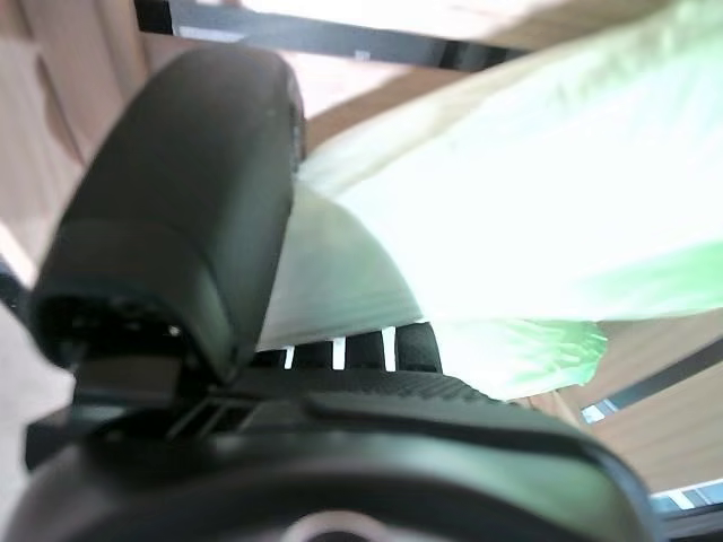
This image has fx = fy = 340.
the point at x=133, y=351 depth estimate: 0.054 metres
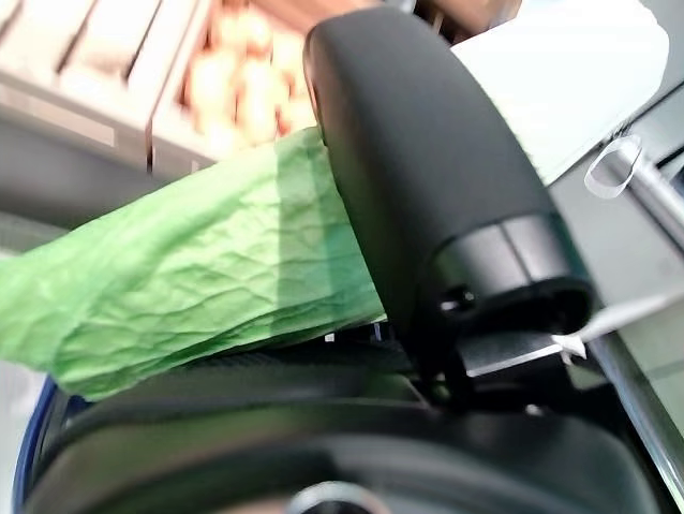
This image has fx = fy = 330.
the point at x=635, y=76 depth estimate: 0.144 metres
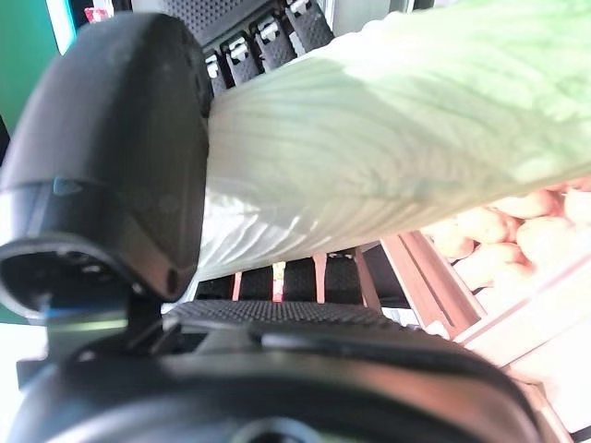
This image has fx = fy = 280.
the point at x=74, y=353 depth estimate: 0.050 metres
